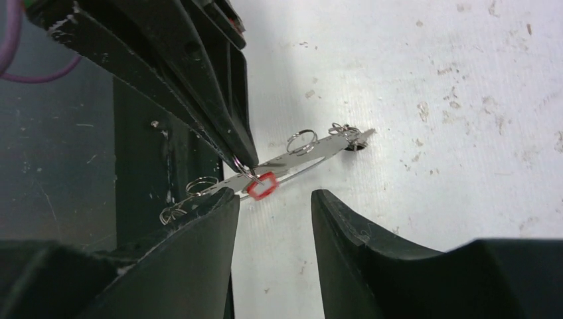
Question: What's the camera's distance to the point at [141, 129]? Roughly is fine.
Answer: 35 cm

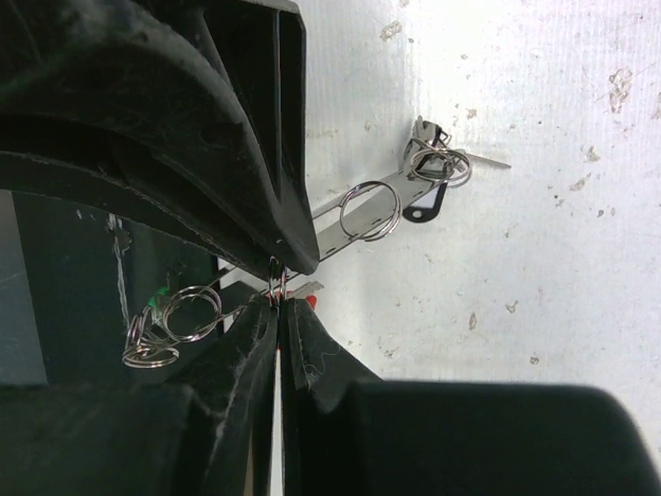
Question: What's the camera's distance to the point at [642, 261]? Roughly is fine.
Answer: 27 cm

